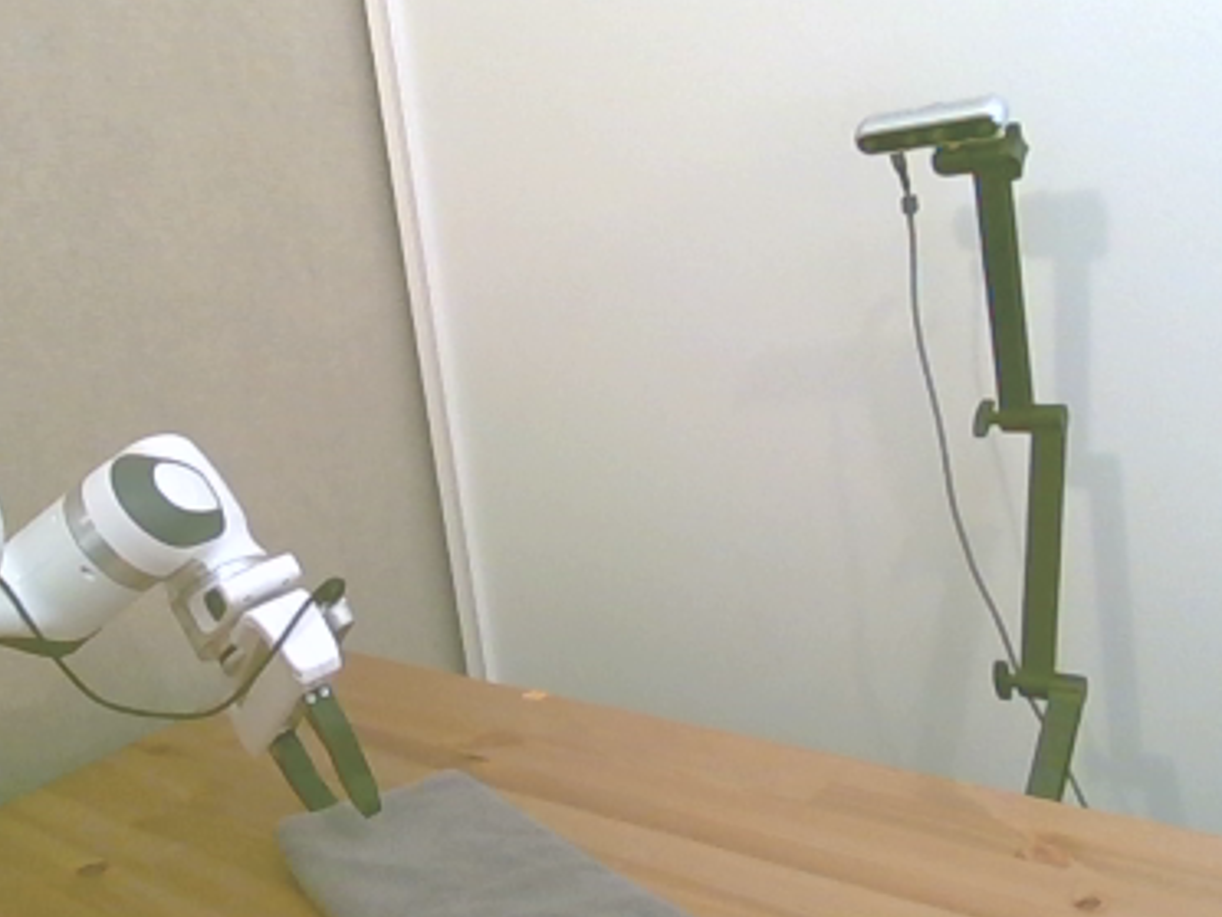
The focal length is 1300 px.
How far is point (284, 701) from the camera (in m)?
0.98
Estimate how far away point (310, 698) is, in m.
0.96
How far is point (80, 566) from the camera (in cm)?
94.0
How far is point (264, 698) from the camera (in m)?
1.01
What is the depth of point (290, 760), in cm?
104.3
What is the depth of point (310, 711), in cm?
96.5
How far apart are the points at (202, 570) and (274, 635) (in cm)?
10.5
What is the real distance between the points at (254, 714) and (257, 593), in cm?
13.2
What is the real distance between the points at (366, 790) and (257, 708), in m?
0.13
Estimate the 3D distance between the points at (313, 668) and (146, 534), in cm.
15.3
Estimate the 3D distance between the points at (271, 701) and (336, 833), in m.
0.12
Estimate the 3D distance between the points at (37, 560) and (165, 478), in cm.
10.8
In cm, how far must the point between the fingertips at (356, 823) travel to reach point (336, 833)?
4.0
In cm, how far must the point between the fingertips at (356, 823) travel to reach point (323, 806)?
4.8
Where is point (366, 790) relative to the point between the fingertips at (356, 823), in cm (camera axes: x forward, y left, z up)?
-3.7, -1.2, 3.3
